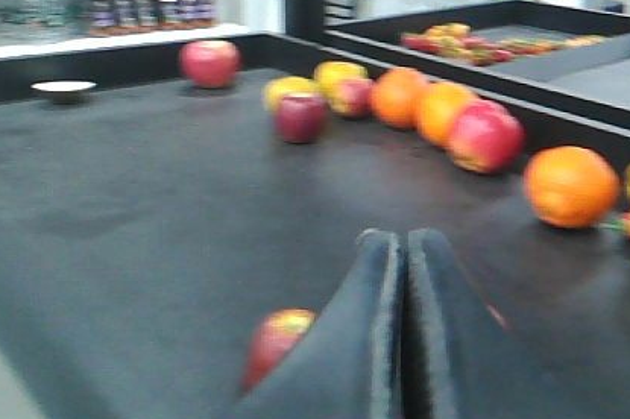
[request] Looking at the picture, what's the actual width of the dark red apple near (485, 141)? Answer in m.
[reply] Around 0.095 m.
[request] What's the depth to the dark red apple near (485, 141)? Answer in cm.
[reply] Around 95.5 cm.
